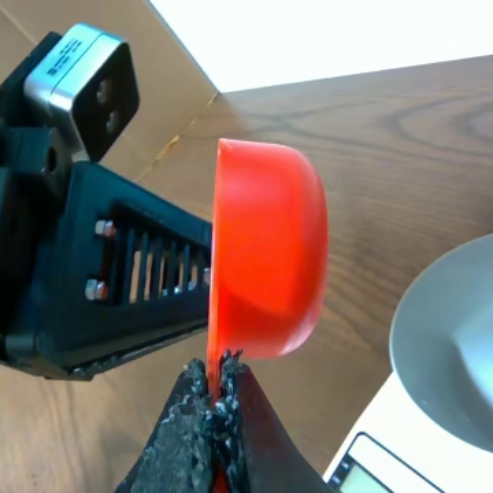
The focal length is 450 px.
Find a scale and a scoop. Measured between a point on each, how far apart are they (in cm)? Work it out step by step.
Scale: pixel (400, 456), depth ≈ 25.4 cm
Scoop: pixel (269, 200), depth ≈ 11.4 cm
Gap across the image ≈ 16.5 cm
Depth gap = 25.4 - 11.4 = 14.0 cm
Straight-line distance = sqrt(gap across the image^2 + depth gap^2) = sqrt(16.5^2 + 14.0^2) = 21.6 cm
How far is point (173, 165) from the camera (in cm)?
86.6
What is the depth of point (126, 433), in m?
0.449
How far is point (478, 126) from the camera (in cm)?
41.3
